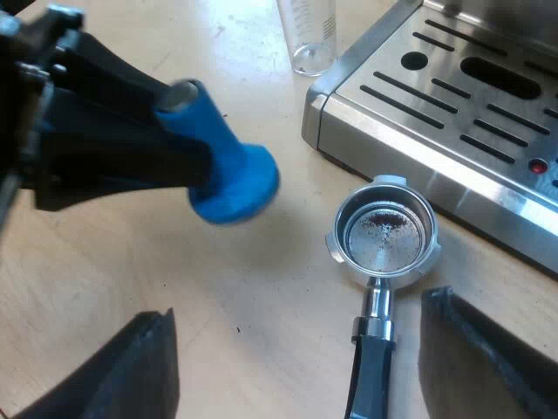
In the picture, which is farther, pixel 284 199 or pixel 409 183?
pixel 284 199

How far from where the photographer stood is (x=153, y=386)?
10.3 centimetres

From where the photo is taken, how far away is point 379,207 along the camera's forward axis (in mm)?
325

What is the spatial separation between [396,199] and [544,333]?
0.121 meters

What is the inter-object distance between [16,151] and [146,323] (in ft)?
0.481

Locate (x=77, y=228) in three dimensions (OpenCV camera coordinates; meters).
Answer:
(-0.162, 0.007, 0.415)

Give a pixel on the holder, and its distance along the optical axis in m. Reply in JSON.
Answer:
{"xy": [377, 300], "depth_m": 0.310}

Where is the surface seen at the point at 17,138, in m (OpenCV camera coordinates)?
(-0.109, -0.033, 0.219)

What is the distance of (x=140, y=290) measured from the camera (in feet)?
1.244

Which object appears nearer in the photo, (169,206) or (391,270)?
(391,270)

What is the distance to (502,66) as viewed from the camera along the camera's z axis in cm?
36.5

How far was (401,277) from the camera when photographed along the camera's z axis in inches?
11.51

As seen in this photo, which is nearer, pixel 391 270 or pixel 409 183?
pixel 391 270

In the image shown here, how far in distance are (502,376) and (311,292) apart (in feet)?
0.925

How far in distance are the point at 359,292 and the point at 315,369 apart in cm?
5.8

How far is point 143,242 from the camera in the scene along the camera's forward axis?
40.0cm

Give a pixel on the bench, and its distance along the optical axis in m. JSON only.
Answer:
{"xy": [105, 262], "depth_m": 0.395}

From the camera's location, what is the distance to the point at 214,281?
0.374 meters

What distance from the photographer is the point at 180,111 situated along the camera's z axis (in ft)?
0.768
